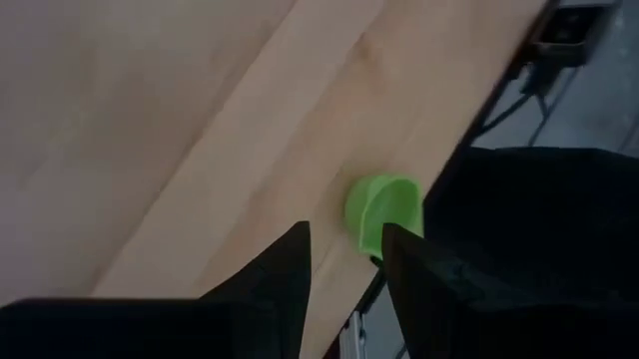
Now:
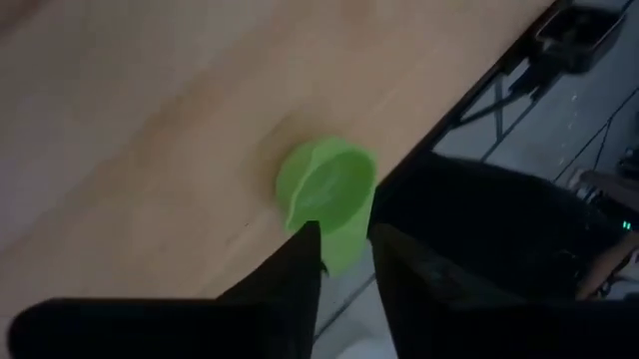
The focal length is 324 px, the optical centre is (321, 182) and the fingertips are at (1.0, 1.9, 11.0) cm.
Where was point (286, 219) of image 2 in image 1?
[358, 243]
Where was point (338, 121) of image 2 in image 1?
[382, 155]
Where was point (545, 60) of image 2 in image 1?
[546, 60]
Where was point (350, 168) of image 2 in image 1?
[399, 190]
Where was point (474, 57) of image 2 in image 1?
[481, 76]
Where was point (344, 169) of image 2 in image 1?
[394, 192]
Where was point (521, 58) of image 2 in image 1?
[522, 65]
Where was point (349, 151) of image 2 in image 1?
[394, 181]
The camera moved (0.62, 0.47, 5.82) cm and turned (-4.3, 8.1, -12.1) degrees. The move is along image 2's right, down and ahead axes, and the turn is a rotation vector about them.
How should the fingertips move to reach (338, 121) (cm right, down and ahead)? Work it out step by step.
In image 1: (382, 155)
Lens distortion: small
With the camera's turn undone = (382, 155) rotated by (4.3, -8.1, 12.1) degrees = (343, 140)
Disparity in y = 140 - 121 = 19 px
Pixels from centre = 140 - 182 = -42 px
Depth = (focal length * move down - pixels from centre * move ahead) / disparity = (324 * 0.47 - (-42) * 5.82) / 19 = (152.28 - (-244.44)) / 19 = 396.72 / 19 = 20.9 cm
Right of the camera = (x - centre x) * depth / focal length = (338 - 321) * 20.9 / 324 = 1.1 cm
Down from the camera = (y - centre y) * depth / focal length = (121 - 182) * 20.9 / 324 = -3.9 cm
From the fingertips = (right, down, depth) - fingertips = (1.1, -3.9, 20.9) - (1.0, 1.9, 11.0) = (0.1, -5.8, 9.9) cm
Would the fingertips close on that exact spot? no
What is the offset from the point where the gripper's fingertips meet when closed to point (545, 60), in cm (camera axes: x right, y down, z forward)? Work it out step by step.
In image 1: (546, 60)
Lens distortion: small
With the camera's turn undone = (546, 60) rotated by (4.3, -8.1, 12.1) degrees = (509, 86)
Disparity in x = 509 - 545 = -36 px
Pixels from centre = 509 - 321 = 188 px
Depth = (focal length * move right - pixels from centre * move ahead) / disparity = (324 * 0.62 - 188 * 5.82) / (-36) = (200.88 - 1094.16) / (-36) = -893.28 / (-36) = 24.8 cm
Right of the camera: about 17.4 cm
Down from the camera: about -9.5 cm
From the fingertips = (right, down, depth) - fingertips = (17.4, -9.5, 24.8) - (1.0, 1.9, 11.0) = (16.4, -11.4, 13.8) cm
Would the fingertips close on that exact spot? no
